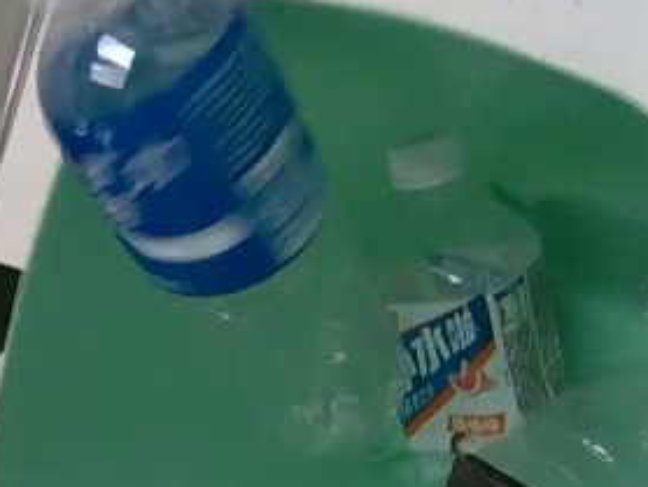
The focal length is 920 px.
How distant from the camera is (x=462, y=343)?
369mm

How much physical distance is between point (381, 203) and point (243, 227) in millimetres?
161

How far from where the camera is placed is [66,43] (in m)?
0.224

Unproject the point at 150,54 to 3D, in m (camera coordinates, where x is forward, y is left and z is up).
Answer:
(0.218, 0.041, 0.044)

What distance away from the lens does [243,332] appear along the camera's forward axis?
1.247 feet

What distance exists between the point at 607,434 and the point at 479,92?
0.207 meters

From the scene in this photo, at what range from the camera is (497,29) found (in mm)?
501

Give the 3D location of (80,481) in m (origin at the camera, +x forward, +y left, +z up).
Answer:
(0.321, 0.089, -0.087)

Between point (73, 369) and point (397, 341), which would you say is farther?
point (397, 341)

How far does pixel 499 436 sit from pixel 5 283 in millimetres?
255

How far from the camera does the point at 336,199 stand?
38.7cm

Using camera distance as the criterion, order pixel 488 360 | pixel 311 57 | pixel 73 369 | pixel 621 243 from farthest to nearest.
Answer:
pixel 621 243 > pixel 488 360 > pixel 73 369 > pixel 311 57

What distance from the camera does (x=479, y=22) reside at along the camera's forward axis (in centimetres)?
50.8

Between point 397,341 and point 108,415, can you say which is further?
point 397,341

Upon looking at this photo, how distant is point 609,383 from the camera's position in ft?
1.430

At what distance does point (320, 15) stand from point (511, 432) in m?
0.203

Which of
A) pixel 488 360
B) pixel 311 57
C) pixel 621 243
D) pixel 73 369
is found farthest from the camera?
pixel 621 243

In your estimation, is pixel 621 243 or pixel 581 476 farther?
pixel 621 243

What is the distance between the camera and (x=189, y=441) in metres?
0.364

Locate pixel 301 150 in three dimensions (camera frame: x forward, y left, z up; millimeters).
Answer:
(244, 6, 24)

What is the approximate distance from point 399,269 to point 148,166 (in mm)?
181

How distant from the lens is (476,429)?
0.380 m

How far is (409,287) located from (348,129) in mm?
73
